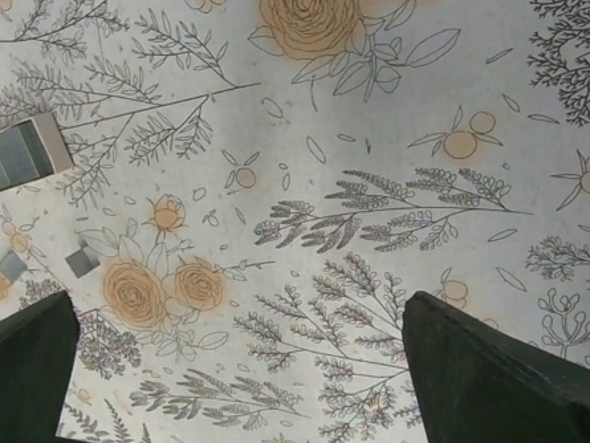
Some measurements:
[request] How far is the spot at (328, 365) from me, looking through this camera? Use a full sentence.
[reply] From where the picture was taken, the spot at (328, 365) is about 27.4cm away.
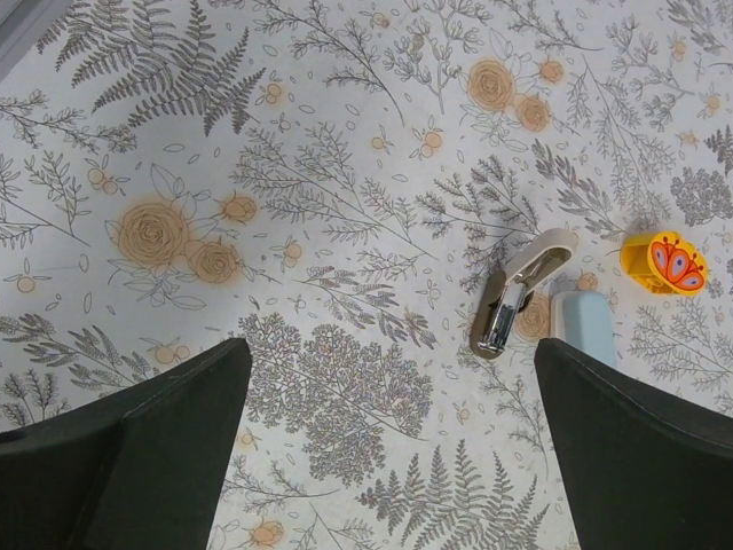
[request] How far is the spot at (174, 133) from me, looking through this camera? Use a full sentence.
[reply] From where the picture was taken, the spot at (174, 133) is about 32.8cm away.
